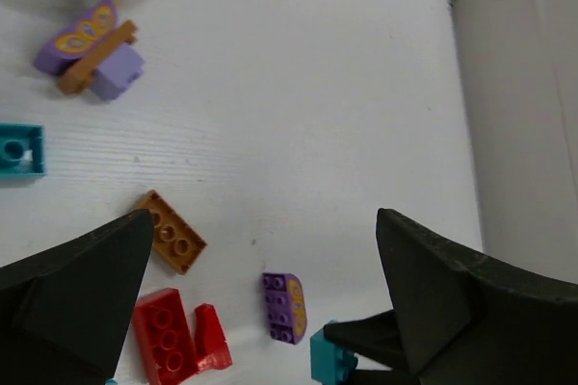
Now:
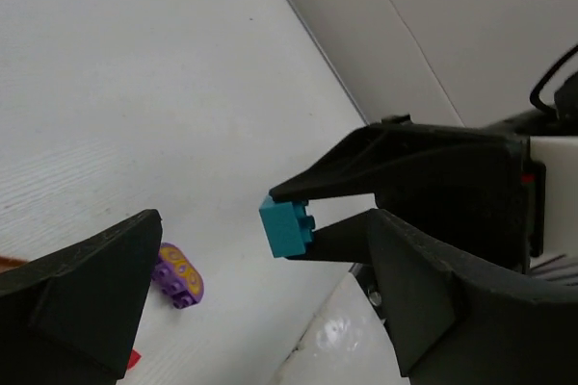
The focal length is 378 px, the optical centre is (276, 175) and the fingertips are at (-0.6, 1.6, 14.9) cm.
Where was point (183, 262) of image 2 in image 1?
[300, 301]
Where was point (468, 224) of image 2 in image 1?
out of view
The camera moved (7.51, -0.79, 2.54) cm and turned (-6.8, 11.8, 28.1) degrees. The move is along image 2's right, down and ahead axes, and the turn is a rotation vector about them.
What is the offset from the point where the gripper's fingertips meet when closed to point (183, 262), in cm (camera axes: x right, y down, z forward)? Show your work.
In image 1: (300, 301)
Lens distortion: small
Without the rotation = (300, 301) rotated by (6.8, -11.8, -28.1) degrees = (269, 247)
Shift in x = 269 - 183 = 86 px
Pixels from centre = 269 - 276 = -7 px
Depth = (focal length · move right - pixels from centre · move ahead) / shift = (378 · 7.51 - (-7) · 2.54) / 86 = (2838.78 - (-17.78)) / 86 = 2856.56 / 86 = 33.2 cm
Right of the camera = (x - centre x) · depth / focal length = (183 - 276) · 33.2 / 378 = -8.2 cm
Down from the camera = (y - centre y) · depth / focal length = (262 - 175) · 33.2 / 378 = 7.6 cm
Offset = (right, down, depth) - fingertips = (-8.2, 7.6, 33.2) - (-0.6, 1.6, 14.9) = (-7.6, 6.0, 18.3) cm
Would closing now pinch that exact spot? no
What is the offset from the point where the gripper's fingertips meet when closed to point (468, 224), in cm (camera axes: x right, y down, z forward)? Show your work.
In image 1: out of view, so can't triangulate
Depth by eye ≈ 19.8 cm
Right of the camera = (x - centre x) · depth / focal length = (468 - 276) · 19.8 / 378 = 10.1 cm
Down from the camera = (y - centre y) · depth / focal length = (224 - 175) · 19.8 / 378 = 2.6 cm
Offset = (right, down, depth) - fingertips = (10.1, 2.6, 19.8) - (-0.6, 1.6, 14.9) = (10.7, 1.0, 4.9) cm
Would closing now pinch that exact spot? no
